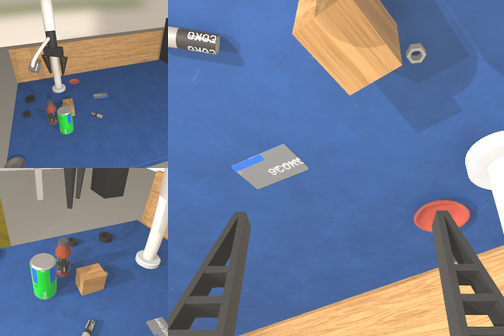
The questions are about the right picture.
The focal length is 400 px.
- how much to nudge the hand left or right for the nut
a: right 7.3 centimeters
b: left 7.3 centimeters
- a
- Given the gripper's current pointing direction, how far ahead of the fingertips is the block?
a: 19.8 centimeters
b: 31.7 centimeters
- a
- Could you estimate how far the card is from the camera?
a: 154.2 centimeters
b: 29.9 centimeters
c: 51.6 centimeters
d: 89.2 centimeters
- c
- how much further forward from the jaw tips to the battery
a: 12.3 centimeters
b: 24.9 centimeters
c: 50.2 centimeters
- b
